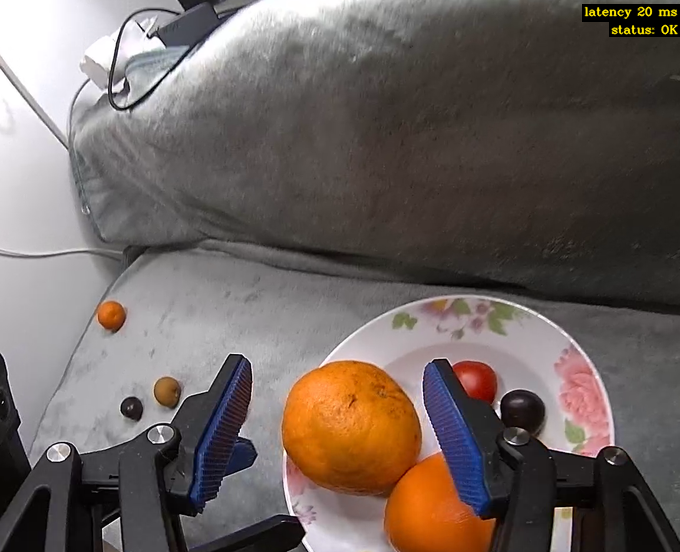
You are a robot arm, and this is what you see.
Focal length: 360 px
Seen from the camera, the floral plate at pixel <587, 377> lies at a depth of 14.9cm.
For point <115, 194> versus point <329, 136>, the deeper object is point <115, 194>.
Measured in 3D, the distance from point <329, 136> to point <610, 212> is 14.9cm.
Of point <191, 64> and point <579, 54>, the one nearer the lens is point <579, 54>.
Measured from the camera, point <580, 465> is 6.2cm away.
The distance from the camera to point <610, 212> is 14.0cm.
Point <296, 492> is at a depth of 17.6cm.
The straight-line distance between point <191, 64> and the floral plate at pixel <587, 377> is 29.6cm.
